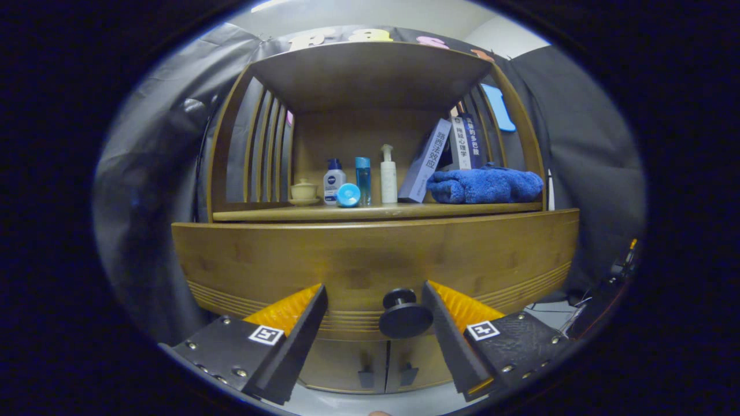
### Depth of the surface at 531,168 from the viewer? I need it in cm. No need to be exact.
around 23 cm

### What's the depth of the blue round lid at pixel 348,195 in this frame? I need it in cm. No need to be exact.
around 25 cm

### Report the depth value at the round dark knob at pixel 404,315. I need it in cm. No need to be exact.
around 12 cm

### Estimate the extra distance from the camera to the small lidded cup at pixel 304,190 compared with the blue towel at pixel 485,185. I need it in cm. No need to be exact.
around 24 cm

### Which object has the greater depth, the white pump bottle at pixel 388,176 or the countertop at pixel 375,212?
the white pump bottle

